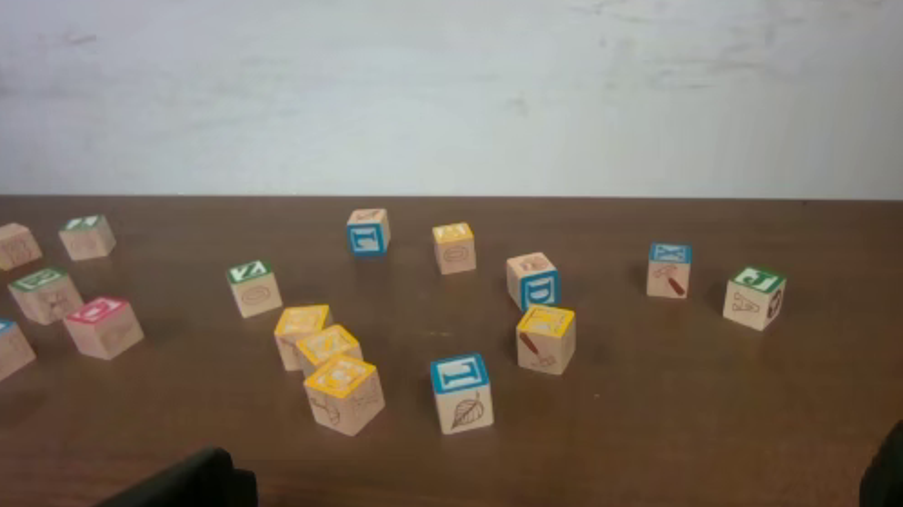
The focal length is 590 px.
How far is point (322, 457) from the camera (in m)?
0.325
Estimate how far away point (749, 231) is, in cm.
55.4
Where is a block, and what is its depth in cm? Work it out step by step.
Location: (462, 386)
Endpoints: (455, 359), (469, 430)
Apparent size = sqrt((469 - 455)^2 + (430 - 359)^2) = 72 px
Real size: about 4.1 cm
Depth = focal length * real size / apparent size = 590 * 4.1 / 72 = 33.6 cm
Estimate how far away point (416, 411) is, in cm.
35.5
